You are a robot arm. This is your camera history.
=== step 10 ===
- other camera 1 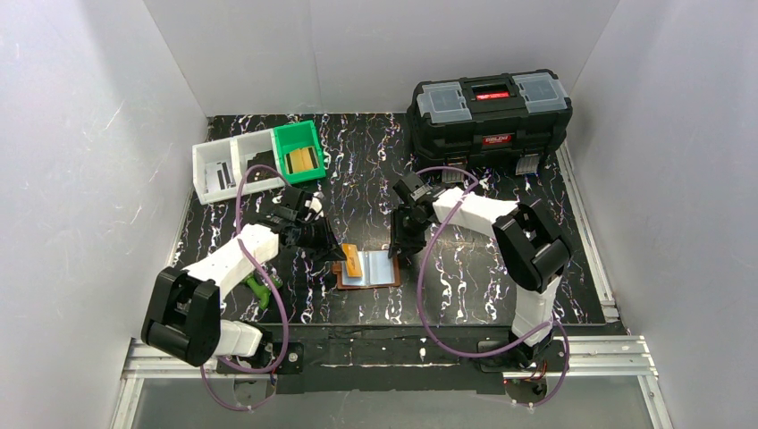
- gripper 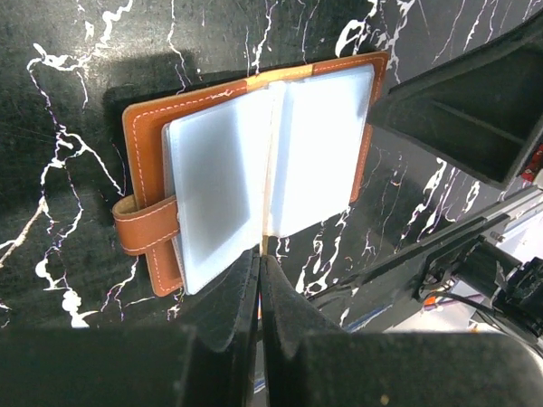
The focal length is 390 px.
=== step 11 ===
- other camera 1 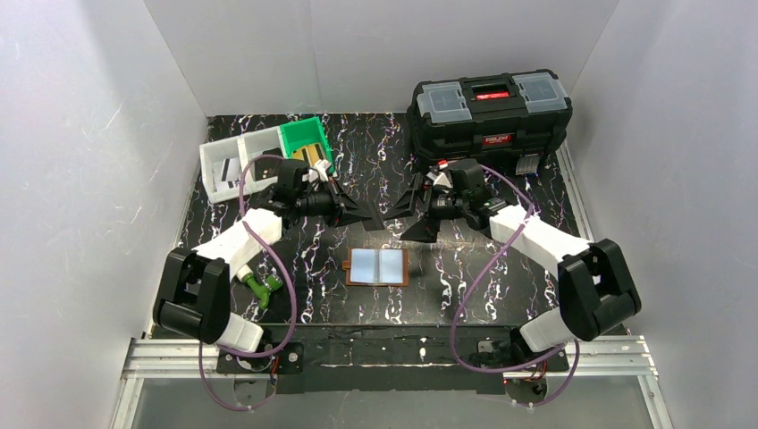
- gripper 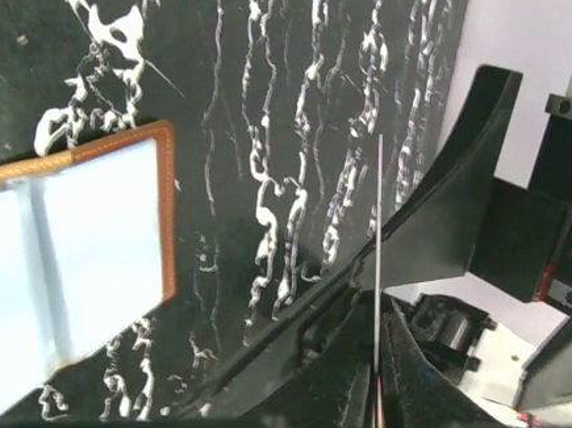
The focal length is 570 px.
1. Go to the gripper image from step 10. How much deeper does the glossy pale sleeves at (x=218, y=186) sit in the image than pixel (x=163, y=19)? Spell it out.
four centimetres
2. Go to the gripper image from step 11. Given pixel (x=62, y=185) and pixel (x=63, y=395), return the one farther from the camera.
pixel (x=63, y=395)
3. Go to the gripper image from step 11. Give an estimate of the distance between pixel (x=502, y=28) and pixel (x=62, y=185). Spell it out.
sixty centimetres
